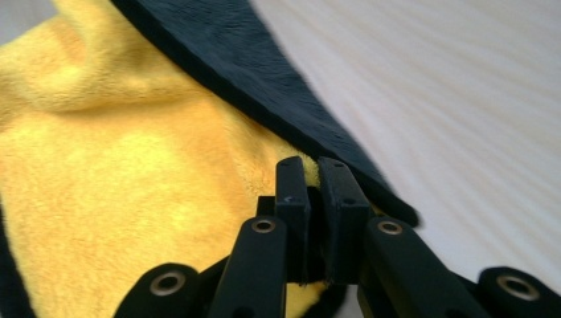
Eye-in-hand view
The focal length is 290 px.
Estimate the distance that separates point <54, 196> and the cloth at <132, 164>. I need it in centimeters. 3.5 centimeters
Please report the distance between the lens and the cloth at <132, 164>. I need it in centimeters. 14.6 centimeters
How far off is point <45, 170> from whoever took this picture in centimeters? 14.2 centimeters
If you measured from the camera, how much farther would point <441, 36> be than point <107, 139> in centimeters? 4.4 centimeters
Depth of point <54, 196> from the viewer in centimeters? 13.0 centimeters
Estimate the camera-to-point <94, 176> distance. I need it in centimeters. 14.0 centimeters
